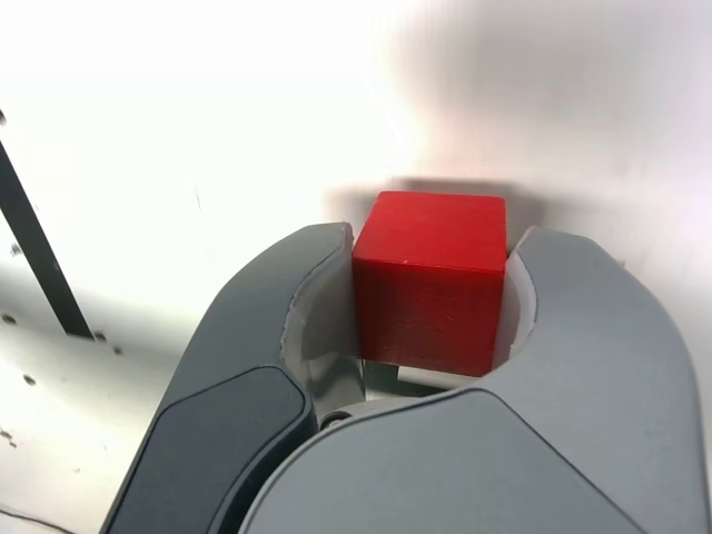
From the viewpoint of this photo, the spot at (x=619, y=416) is 57 millimetres away.
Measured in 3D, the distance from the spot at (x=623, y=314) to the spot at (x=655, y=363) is 11 millimetres.
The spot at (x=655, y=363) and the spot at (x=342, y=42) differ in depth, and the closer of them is the spot at (x=655, y=363).
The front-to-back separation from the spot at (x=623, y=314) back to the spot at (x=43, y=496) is 385 millimetres.
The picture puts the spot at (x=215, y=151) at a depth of 172 millimetres.
